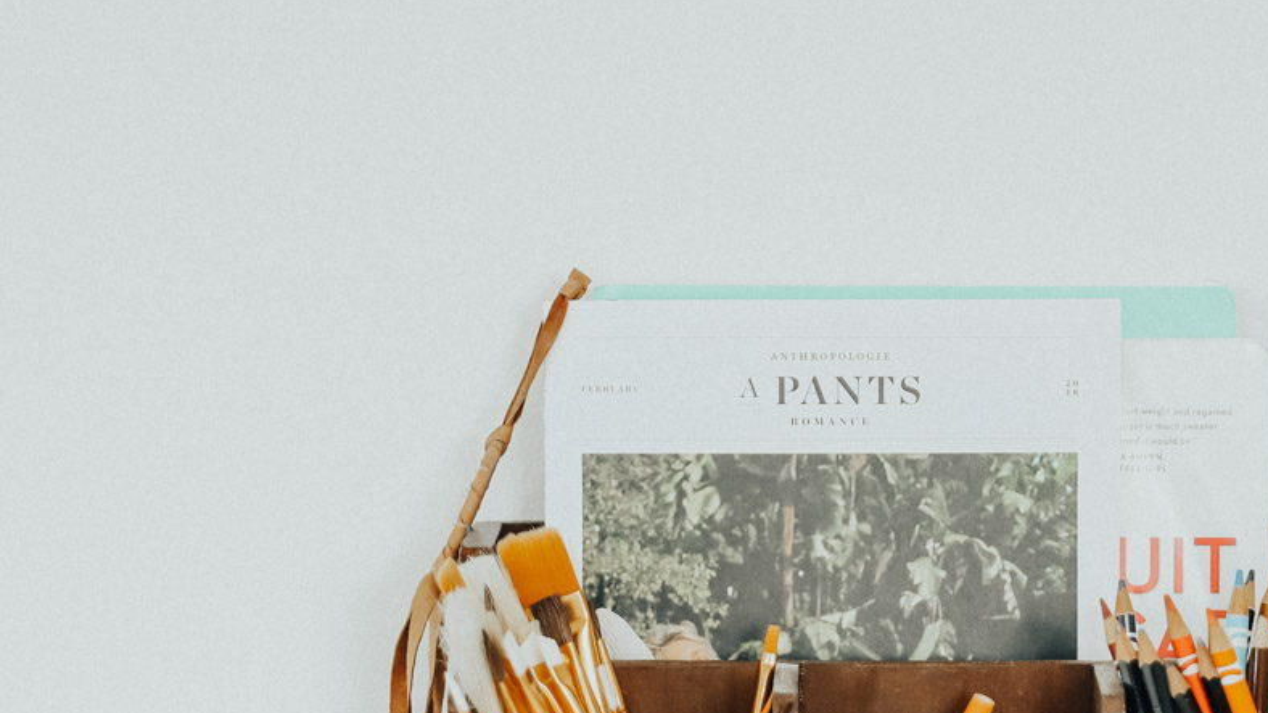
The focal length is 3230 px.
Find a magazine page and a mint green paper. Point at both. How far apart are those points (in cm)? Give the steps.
Magazine page: at (847, 473), depth ~ 121.7 cm
Mint green paper: at (1130, 304), depth ~ 123.4 cm
Difference across the image ~ 12.6 cm
Depth difference = 123.4 - 121.7 = 1.7 cm
Total distance = sqrt(difference across the image**2 + depth difference**2) = sqrt(12.6**2 + 1.7**2) = 12.7 cm
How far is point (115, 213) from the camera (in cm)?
124.4
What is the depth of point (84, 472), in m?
1.251
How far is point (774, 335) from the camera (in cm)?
122.3
